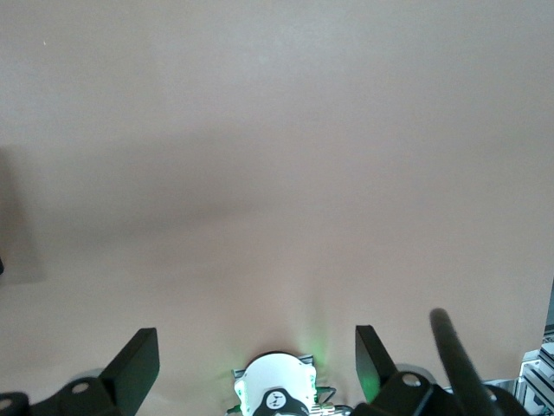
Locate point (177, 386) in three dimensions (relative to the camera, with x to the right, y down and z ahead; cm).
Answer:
(-23.1, 39.9, 75.1)

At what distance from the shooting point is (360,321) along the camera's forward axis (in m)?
0.742

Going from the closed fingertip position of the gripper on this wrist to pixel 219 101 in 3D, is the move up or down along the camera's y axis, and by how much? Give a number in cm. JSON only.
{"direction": "up", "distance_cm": 23.7}

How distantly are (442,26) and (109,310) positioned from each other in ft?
2.626

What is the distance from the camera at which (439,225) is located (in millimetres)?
679

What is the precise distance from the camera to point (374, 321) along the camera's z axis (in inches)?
29.42

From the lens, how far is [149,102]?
541 millimetres

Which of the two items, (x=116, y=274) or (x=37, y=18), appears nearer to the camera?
(x=37, y=18)

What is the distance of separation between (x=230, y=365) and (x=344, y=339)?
0.864 feet

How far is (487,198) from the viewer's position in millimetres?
670

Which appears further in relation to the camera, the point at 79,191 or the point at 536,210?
the point at 536,210

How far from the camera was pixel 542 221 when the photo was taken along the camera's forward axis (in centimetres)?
70.3

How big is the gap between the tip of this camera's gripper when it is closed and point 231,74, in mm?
472

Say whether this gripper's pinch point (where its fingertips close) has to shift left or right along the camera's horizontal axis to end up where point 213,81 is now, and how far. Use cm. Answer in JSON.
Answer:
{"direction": "left", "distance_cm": 9.6}

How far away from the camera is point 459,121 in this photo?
60.8 centimetres

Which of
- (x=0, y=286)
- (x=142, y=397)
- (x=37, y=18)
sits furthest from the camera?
(x=0, y=286)

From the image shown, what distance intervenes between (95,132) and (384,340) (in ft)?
2.390

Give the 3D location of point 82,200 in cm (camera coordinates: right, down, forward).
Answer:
(-34.5, -1.5, 58.4)

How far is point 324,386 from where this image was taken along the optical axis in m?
0.800

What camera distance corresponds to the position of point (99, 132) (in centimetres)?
54.8

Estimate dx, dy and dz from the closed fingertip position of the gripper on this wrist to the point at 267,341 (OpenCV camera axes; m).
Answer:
(-0.014, 0.231, 0.571)

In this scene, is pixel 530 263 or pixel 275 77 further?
pixel 530 263

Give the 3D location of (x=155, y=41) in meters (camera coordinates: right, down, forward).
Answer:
(-0.191, -0.259, 0.512)

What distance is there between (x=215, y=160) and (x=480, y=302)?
0.671 meters

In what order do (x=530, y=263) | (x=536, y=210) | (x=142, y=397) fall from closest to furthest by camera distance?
(x=142, y=397)
(x=536, y=210)
(x=530, y=263)

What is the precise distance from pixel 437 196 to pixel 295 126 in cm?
31.5

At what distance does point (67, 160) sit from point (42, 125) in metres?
0.064
